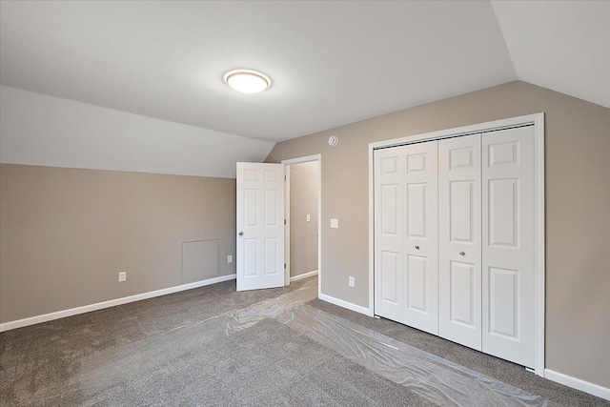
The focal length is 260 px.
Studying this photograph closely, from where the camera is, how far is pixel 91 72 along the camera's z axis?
2.01 meters

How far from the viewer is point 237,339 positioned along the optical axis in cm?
261

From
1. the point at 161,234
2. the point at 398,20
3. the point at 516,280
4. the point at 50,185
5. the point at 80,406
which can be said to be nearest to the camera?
the point at 398,20

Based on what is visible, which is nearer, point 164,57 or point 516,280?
point 164,57

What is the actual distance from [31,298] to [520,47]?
513 centimetres

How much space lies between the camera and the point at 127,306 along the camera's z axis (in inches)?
137

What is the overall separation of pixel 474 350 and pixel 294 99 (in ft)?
9.65

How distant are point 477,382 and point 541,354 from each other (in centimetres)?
58

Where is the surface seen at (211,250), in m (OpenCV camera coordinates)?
(-1.63, 0.81, 4.45)

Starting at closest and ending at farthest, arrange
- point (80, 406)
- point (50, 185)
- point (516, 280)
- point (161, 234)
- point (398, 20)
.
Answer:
point (398, 20)
point (80, 406)
point (516, 280)
point (50, 185)
point (161, 234)

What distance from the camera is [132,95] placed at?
246cm

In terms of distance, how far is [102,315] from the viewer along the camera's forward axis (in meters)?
3.21

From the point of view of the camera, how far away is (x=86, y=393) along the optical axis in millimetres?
1872

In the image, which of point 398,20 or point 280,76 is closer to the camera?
point 398,20

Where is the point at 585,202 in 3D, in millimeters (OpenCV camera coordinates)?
(2050, -7, 1875)

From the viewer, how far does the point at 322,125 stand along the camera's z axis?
341cm

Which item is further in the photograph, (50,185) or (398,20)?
(50,185)

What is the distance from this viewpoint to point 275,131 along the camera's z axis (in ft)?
12.2

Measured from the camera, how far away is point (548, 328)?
202 cm

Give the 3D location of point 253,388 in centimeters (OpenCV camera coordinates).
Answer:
(-39, 139, 193)

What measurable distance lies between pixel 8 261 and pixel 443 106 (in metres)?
4.96

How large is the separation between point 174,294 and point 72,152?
7.62 ft

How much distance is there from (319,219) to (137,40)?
273 centimetres
